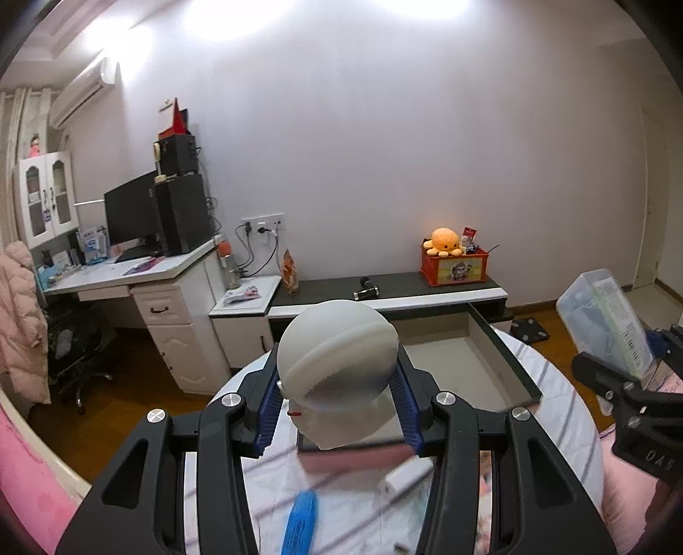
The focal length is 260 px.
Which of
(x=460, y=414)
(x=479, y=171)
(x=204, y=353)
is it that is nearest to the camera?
(x=460, y=414)

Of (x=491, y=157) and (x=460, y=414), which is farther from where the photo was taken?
(x=491, y=157)

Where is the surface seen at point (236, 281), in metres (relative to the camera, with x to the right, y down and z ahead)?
(-0.540, 0.004, 1.378)

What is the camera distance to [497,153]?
1.158 metres

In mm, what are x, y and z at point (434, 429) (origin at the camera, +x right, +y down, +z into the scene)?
(30, 44, 65)

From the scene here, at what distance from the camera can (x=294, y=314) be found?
1158 millimetres

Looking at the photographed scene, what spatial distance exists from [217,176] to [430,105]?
120.0cm

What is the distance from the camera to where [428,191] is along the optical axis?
1.279 meters

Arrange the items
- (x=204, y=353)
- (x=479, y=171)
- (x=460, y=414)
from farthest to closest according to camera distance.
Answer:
(x=479, y=171) > (x=204, y=353) > (x=460, y=414)

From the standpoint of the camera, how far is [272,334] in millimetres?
1214

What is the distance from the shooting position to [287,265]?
4.216 feet

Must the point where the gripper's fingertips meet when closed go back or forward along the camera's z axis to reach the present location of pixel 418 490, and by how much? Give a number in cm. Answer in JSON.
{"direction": "forward", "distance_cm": 6.6}

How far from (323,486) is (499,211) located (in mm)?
1592

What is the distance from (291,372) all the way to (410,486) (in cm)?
20.8

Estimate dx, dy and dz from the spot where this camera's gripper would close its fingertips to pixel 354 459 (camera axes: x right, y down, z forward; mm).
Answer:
(20, 143, 88)

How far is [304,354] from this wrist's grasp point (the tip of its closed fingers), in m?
0.048

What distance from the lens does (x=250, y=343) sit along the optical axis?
4.030 feet

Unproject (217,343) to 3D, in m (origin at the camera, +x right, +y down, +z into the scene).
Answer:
(-0.595, 0.316, 1.221)

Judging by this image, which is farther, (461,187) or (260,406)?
(461,187)

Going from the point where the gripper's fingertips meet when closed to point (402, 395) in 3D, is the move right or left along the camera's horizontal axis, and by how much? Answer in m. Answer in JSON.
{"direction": "right", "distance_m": 0.024}

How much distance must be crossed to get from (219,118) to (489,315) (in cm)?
174.6

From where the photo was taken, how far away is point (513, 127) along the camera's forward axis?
3.530ft

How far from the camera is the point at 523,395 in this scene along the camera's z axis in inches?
9.46

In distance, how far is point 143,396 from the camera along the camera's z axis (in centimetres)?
115.4

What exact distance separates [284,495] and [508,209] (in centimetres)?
167.0

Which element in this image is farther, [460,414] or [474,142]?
[474,142]

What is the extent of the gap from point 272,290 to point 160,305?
1.870 feet
